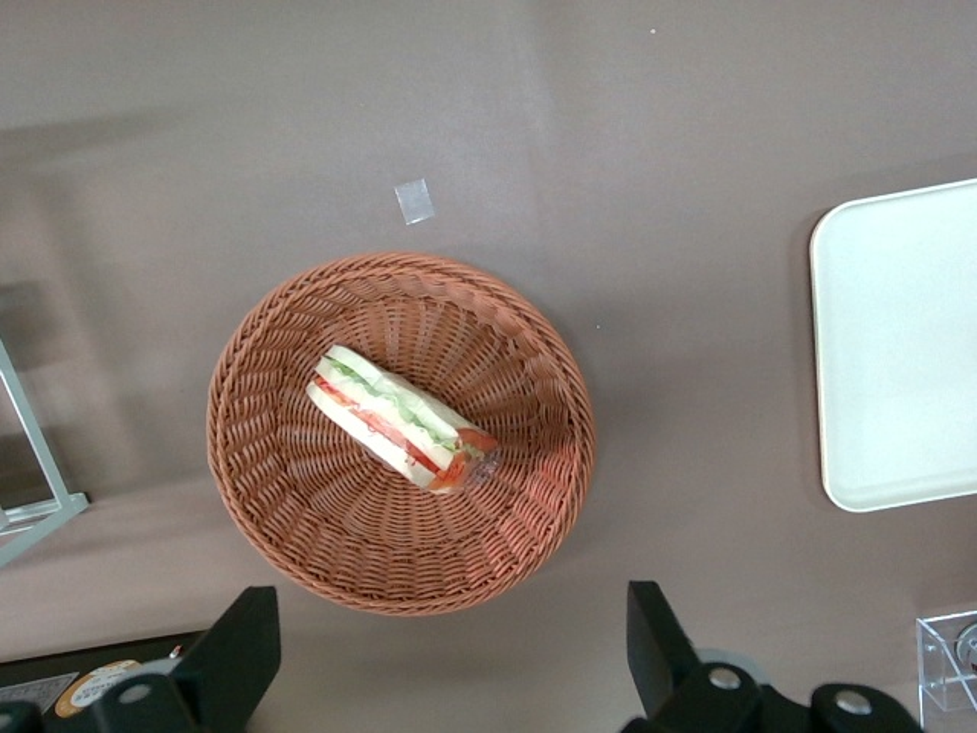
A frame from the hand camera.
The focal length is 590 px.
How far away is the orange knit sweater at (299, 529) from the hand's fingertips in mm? I don't see any orange knit sweater in this image.
